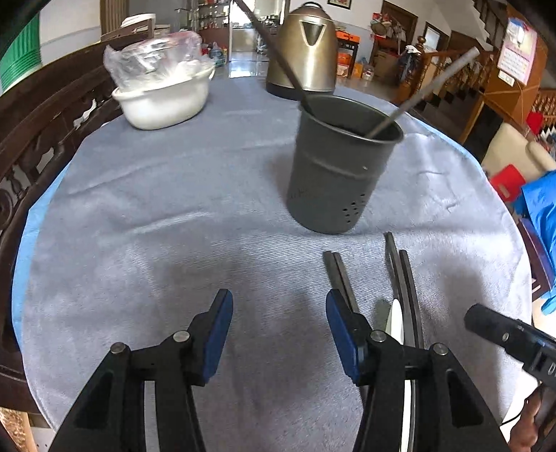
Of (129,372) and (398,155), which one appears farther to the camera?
(398,155)

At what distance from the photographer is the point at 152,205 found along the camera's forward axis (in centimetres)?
19.5

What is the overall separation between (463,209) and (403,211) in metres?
0.143

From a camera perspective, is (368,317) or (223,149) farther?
(223,149)

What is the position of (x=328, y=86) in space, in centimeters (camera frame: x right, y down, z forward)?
(11.6, -31.9, 42.3)

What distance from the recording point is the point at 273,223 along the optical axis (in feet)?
0.635

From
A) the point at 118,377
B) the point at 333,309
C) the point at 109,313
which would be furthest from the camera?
the point at 109,313

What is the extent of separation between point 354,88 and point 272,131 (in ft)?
10.712

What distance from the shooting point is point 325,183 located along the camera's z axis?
6.21 inches

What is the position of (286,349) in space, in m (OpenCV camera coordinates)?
(0.006, 0.082, 0.131)

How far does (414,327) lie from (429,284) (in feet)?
0.166

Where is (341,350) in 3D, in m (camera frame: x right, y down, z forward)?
(0.027, 0.052, 0.079)

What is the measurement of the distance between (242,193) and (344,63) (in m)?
4.203

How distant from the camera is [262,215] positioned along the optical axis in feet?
0.650

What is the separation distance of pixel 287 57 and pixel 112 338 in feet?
1.728

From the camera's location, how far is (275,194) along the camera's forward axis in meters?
0.217

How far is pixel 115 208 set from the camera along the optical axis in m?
0.188

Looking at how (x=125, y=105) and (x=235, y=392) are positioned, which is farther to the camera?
(x=125, y=105)

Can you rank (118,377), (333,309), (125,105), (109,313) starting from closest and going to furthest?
(118,377) < (333,309) < (109,313) < (125,105)

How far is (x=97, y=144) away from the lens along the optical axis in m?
0.267

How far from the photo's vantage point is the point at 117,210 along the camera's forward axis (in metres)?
0.187

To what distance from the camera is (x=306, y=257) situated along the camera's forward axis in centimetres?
17.6

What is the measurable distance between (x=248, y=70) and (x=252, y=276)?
3604 mm
